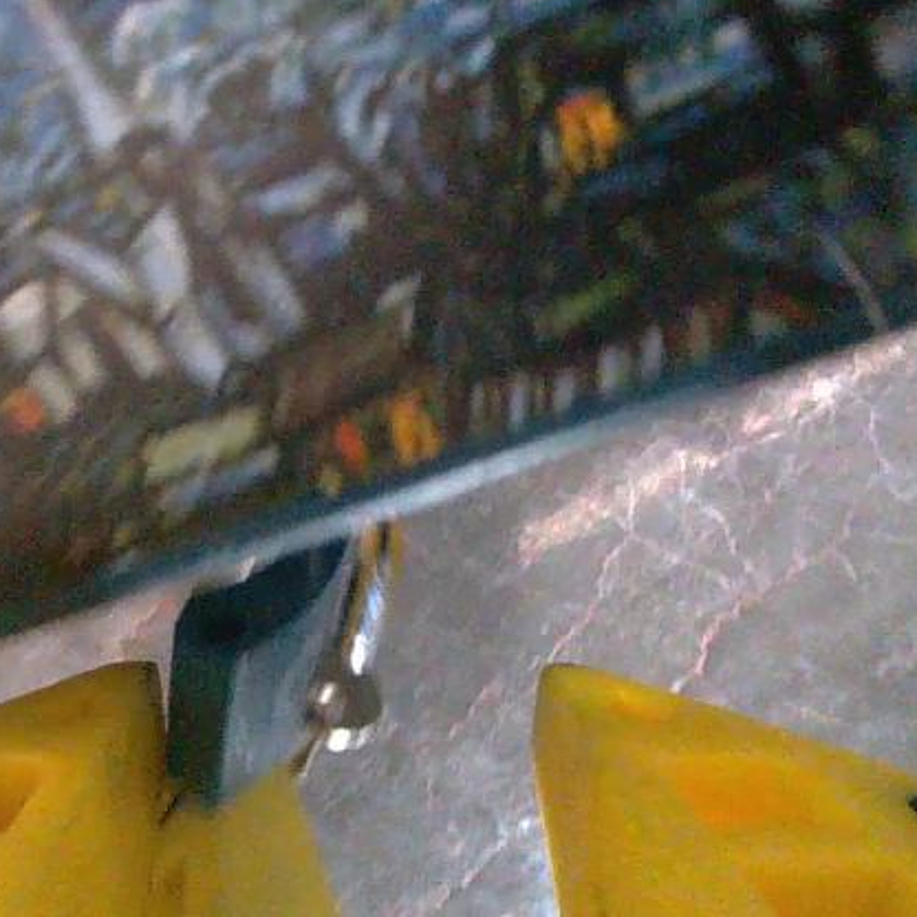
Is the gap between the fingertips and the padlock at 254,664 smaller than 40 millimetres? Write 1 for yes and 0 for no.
1
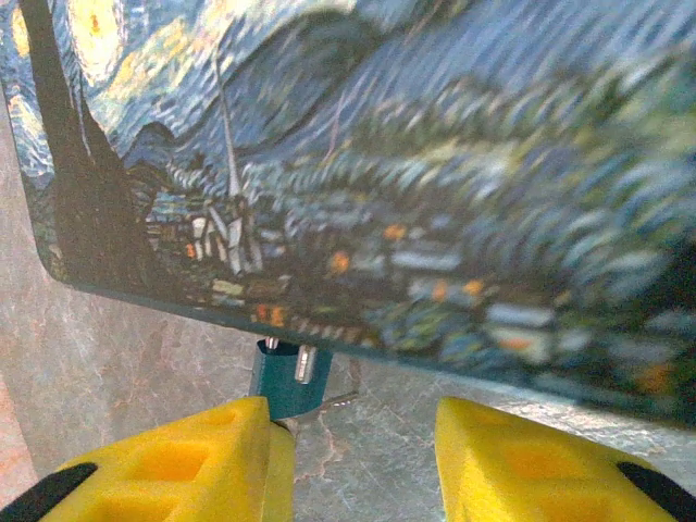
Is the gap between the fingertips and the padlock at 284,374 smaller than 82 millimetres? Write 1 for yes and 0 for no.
1
